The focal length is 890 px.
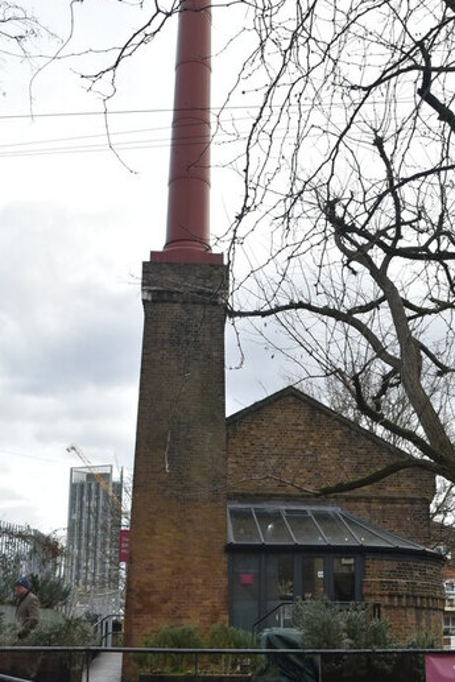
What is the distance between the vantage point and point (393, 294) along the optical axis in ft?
33.9

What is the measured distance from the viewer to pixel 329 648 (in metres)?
8.76

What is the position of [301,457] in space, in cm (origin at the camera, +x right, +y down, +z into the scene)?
(185, 291, 2208)

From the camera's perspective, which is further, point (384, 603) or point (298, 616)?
point (384, 603)

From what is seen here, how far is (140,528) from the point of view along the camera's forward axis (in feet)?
52.1

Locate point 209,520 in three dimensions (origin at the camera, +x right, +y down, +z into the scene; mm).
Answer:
(-340, 3274, 16058)

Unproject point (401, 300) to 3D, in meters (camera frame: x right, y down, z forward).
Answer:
(2.05, -0.48, 10.48)

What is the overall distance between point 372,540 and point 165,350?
591 centimetres

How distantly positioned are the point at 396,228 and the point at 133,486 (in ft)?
35.8

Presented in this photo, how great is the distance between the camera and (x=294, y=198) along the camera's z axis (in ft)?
17.3

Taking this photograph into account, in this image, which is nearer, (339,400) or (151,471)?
(151,471)

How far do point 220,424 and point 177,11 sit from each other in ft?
40.9

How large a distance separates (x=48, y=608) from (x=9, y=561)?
136 inches

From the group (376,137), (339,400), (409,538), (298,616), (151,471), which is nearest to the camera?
(376,137)

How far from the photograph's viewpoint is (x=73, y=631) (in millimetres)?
9532

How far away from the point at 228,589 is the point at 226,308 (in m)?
10.9

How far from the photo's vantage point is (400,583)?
17981mm

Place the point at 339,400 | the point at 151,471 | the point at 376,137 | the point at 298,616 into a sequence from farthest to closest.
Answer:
the point at 339,400 → the point at 151,471 → the point at 298,616 → the point at 376,137

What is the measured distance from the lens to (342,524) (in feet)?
63.6

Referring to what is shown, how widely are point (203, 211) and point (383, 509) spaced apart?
330 inches

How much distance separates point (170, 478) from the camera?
16221mm

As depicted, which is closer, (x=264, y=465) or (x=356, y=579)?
(x=356, y=579)

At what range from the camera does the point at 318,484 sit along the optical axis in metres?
21.8
